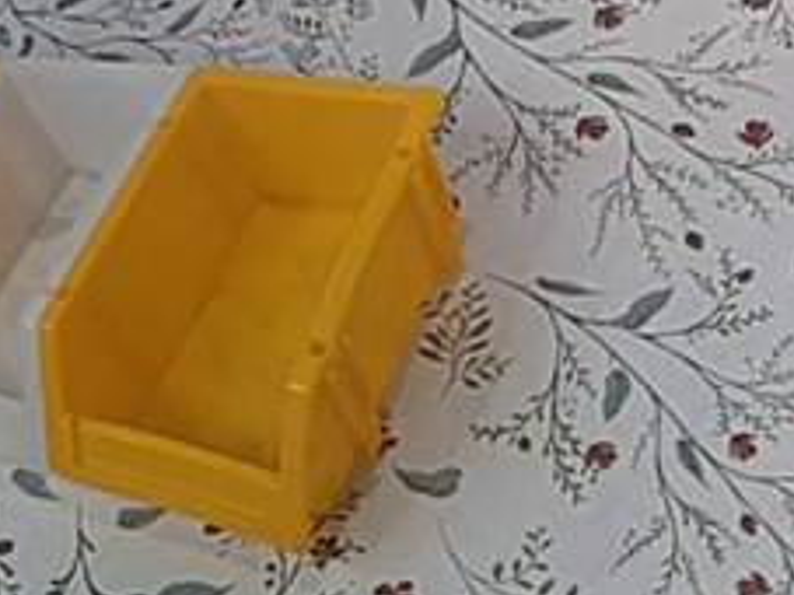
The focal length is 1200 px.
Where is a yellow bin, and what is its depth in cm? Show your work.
Location: (232, 323)
Edges: (160, 501), (339, 86)
Size in the image = sqrt((339 - 160)^2 + (501 - 86)^2) = 452 px
Real size: about 17.9 cm
Depth = focal length * real size / size in the image = 1200 * 17.9 / 452 = 47.5 cm
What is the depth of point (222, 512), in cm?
44.0
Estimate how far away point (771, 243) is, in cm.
45.7
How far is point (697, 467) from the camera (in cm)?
42.1
